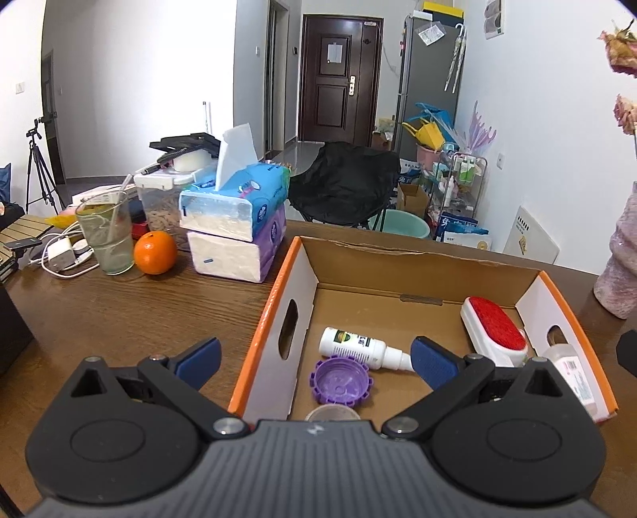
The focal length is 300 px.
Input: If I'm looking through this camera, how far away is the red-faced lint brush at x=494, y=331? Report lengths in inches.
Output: That's 9.6 inches.
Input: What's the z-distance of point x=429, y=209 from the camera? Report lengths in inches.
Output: Looks like 79.7 inches.
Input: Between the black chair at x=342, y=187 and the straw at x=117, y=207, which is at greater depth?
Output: The black chair is the more distant one.
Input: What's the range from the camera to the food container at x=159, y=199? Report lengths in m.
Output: Its depth is about 0.385 metres.
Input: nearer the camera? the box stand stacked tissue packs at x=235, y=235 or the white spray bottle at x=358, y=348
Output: It looks like the white spray bottle is nearer.
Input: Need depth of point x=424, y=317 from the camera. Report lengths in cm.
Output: 33.9 centimetres or so.
